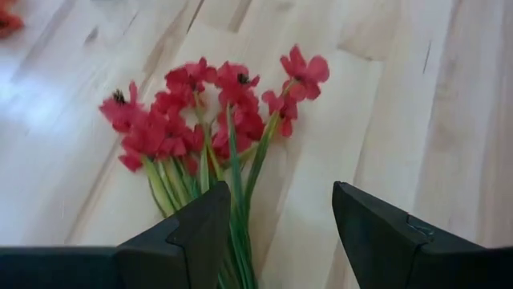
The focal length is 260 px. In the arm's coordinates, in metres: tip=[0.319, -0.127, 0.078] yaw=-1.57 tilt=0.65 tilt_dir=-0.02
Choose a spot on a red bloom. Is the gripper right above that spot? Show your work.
Red bloom: pixel (310, 73)
Where the gripper would land: (271, 207)
Gap right in the image ~ 0.024 m
Gap up in the image ~ 0.080 m
Image right, in the arm's axes = (cos(yaw), sin(yaw)) = (cos(-1.57), sin(-1.57)) = (0.001, -1.000)
Image up, in the arm's axes = (-sin(yaw), cos(yaw)) = (1.000, 0.001)
Move = gap right * image right + gap up * image up = 0.024 * (0.001, -1.000) + 0.080 * (1.000, 0.001) = (0.080, -0.024) m
New position = tip + move = (0.319, -0.127) + (0.080, -0.024) = (0.399, -0.151) m
Length of the move = sqrt(0.080**2 + (-0.024)**2) = 0.084 m
Lined up (within 0.02 m)? 0.084 >= 0.02, so no
